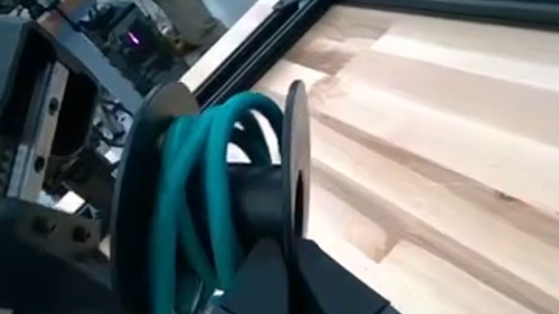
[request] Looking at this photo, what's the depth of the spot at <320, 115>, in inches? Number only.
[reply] 20.0
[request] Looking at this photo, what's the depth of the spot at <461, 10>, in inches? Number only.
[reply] 18.9
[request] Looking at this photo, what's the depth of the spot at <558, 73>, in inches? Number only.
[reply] 14.9
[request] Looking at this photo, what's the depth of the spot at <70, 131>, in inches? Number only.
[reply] 7.3
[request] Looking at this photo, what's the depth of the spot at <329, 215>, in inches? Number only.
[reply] 16.2
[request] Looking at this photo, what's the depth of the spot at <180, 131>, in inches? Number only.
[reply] 4.6
